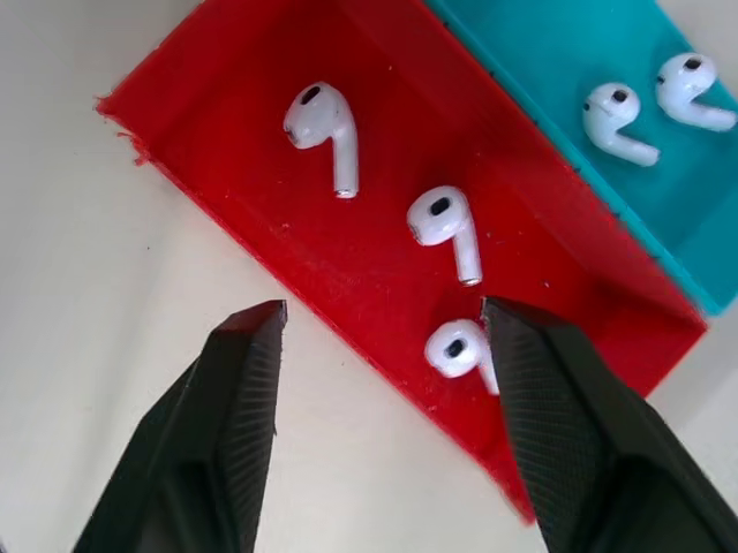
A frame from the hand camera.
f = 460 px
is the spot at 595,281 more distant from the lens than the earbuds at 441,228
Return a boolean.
True
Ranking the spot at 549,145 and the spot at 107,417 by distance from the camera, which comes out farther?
The spot at 107,417.
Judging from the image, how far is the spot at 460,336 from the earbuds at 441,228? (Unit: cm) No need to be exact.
4 centimetres.
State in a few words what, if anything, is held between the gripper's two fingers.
Nothing, the gripper is open.
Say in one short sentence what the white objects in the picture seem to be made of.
They seem to be made of glossy plastic.
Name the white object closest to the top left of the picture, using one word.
Earbud
